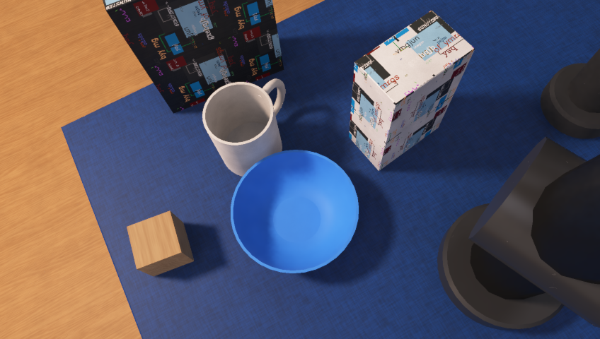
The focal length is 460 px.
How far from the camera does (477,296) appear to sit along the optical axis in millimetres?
486

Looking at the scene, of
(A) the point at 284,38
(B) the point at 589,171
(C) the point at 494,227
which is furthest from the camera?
(A) the point at 284,38

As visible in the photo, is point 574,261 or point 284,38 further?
point 284,38

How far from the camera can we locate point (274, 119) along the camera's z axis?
520mm

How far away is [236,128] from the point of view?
2.012ft

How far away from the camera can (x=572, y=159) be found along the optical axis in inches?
13.56

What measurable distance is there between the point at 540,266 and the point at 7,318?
162.2 cm

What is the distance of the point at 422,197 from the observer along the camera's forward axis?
566mm

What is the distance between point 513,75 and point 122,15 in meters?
0.490

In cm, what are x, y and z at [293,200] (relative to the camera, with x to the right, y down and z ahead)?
(-0.7, 3.8, 57.1)

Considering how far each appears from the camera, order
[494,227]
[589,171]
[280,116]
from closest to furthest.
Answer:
[589,171] → [494,227] → [280,116]

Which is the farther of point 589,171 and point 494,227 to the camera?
point 494,227

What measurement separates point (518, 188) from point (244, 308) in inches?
12.98

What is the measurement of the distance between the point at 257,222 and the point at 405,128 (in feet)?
0.673

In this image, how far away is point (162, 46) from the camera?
0.513 meters

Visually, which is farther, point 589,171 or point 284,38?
point 284,38

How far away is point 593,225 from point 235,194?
0.374m

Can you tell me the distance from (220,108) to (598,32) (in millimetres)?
526

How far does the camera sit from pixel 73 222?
1570 mm

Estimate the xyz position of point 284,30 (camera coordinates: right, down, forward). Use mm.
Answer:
(-22, -202, 673)

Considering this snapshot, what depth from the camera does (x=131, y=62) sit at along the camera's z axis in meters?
1.801

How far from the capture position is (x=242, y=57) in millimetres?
587

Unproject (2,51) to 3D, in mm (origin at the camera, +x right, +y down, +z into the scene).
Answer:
(-1195, -473, 1861)
